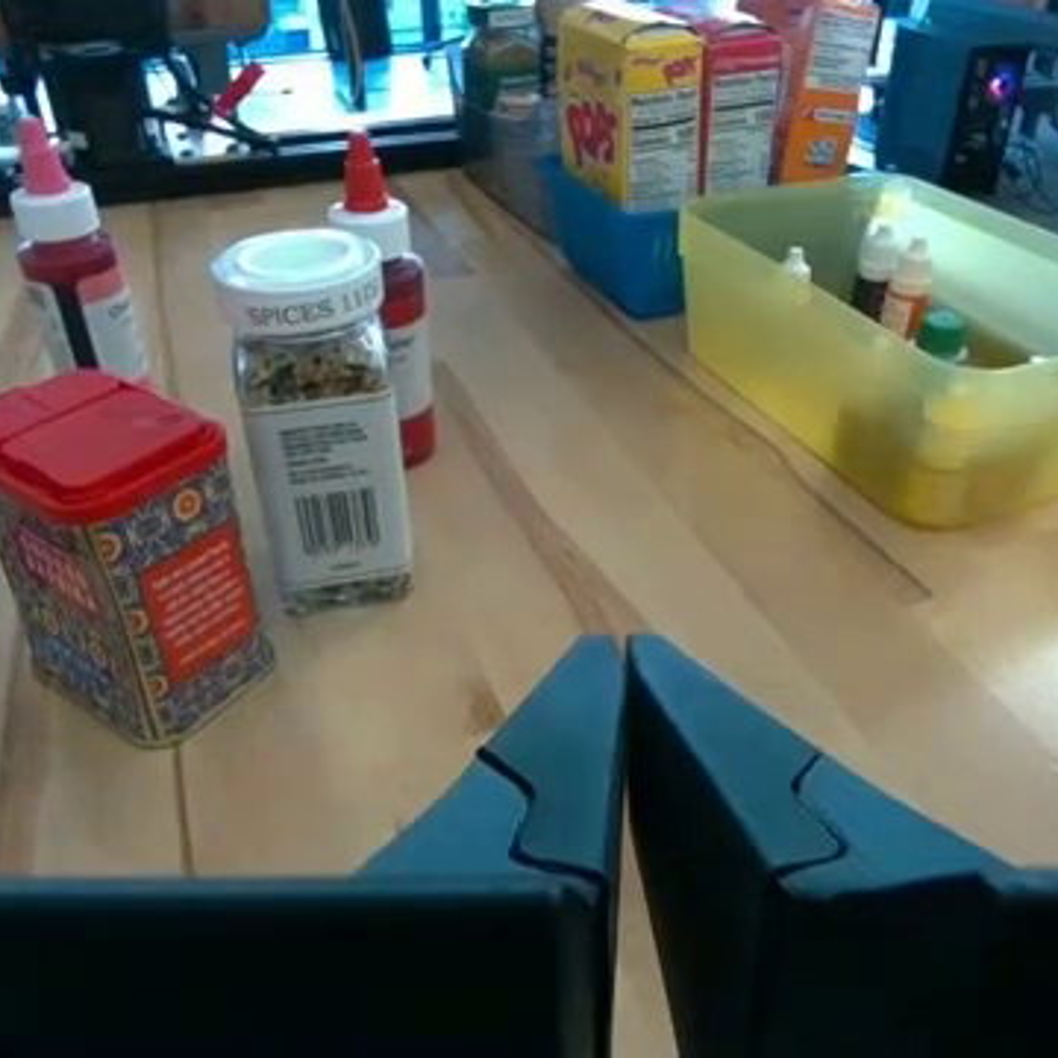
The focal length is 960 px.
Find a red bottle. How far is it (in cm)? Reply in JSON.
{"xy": [389, 218], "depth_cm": 31.8}
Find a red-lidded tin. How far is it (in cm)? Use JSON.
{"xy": [89, 459], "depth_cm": 22.2}
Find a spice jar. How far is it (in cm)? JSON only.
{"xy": [298, 277], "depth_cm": 24.3}
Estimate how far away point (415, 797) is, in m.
0.244
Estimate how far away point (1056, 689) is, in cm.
27.3
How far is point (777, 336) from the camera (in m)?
0.375
